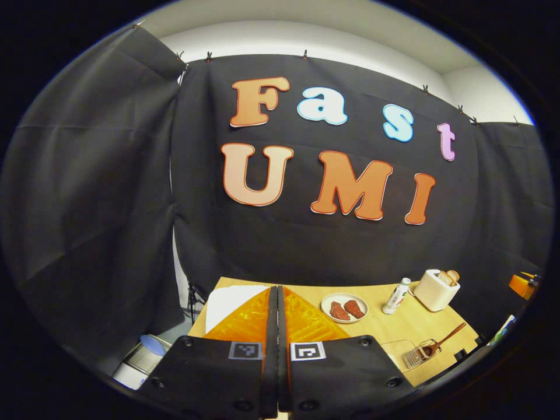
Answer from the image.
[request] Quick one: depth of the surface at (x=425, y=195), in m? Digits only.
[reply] 0.781
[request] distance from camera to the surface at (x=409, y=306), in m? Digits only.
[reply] 0.591
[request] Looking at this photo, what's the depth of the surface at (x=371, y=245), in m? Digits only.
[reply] 0.866
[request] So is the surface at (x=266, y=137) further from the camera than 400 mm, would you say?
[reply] yes
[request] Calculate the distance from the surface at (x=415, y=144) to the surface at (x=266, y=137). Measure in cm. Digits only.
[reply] 77.0
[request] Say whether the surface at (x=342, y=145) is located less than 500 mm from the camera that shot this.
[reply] no
